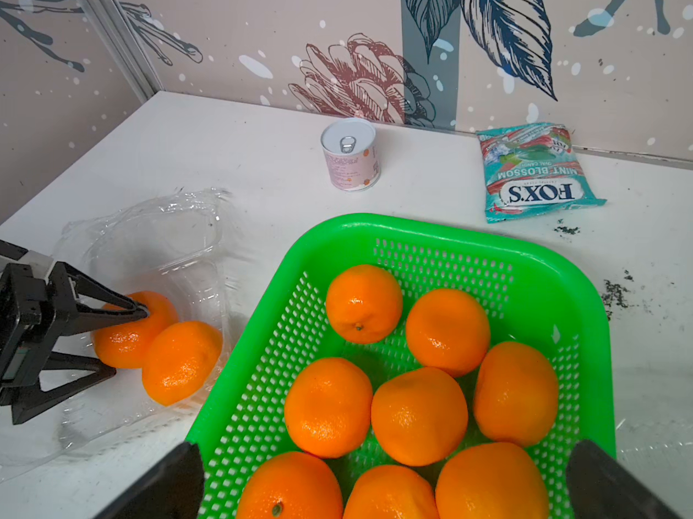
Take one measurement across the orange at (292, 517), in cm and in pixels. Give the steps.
Actual size: about 7.2 cm
Opposite edges: (235, 517), (341, 517)
Size in the image = 341 - 235 = 106 px
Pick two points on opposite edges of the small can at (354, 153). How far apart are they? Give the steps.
Actual size: about 6.6 cm
Opposite edges: (325, 157), (375, 151)
Size in the image = sqrt((375 - 325)^2 + (157 - 151)^2) = 50 px
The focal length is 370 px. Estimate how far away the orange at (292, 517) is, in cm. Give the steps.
Depth = focal length * actual size / size in the image = 370 * 7.2 / 106 = 25.1 cm
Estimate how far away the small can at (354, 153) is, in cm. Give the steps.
Depth = focal length * actual size / size in the image = 370 * 6.6 / 50 = 48.8 cm
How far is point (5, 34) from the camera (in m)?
0.56
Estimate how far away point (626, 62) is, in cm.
46.8
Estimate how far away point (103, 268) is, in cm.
48.1
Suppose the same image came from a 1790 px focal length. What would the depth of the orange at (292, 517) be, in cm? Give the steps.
Depth = focal length * actual size / size in the image = 1790 * 7.2 / 106 = 121.6 cm
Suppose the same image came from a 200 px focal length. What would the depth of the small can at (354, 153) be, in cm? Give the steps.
Depth = focal length * actual size / size in the image = 200 * 6.6 / 50 = 26.4 cm
